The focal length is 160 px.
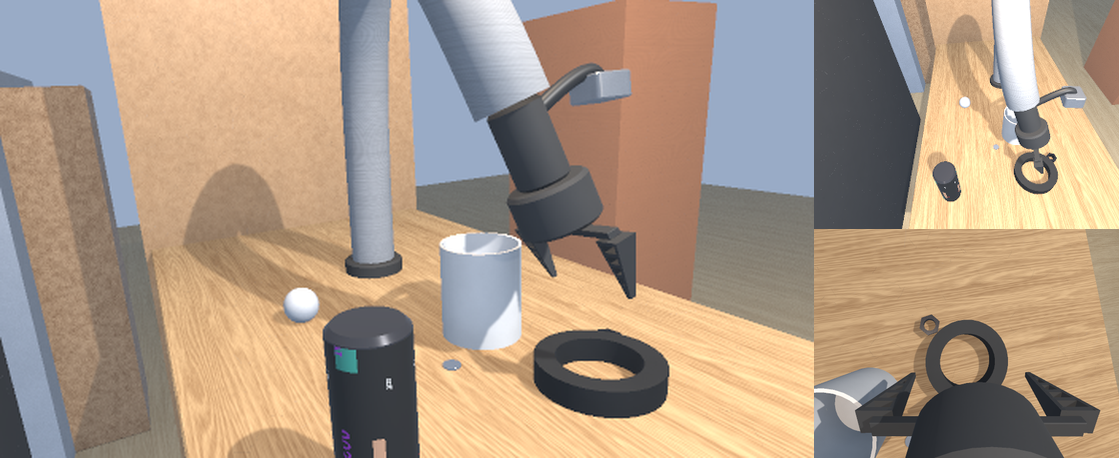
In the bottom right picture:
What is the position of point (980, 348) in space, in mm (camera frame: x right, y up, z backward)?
(21, -8, -254)

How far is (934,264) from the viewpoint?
23.9 centimetres

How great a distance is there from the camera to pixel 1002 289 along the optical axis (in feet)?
0.85

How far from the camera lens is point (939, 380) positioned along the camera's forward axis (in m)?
0.22

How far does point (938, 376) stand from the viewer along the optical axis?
218 mm

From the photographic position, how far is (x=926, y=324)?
0.24 metres

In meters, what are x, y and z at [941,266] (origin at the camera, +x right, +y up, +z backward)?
(-0.038, 0.116, -0.241)

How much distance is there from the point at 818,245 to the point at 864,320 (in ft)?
0.39

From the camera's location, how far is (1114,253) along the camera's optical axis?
1.12 m

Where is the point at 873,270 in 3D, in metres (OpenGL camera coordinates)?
(-0.133, 0.105, -0.222)

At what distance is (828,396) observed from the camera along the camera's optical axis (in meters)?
0.19

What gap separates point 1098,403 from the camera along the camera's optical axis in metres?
0.29

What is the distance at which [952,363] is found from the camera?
24.6 centimetres

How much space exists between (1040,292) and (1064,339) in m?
0.09

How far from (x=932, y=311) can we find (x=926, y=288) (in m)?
0.04
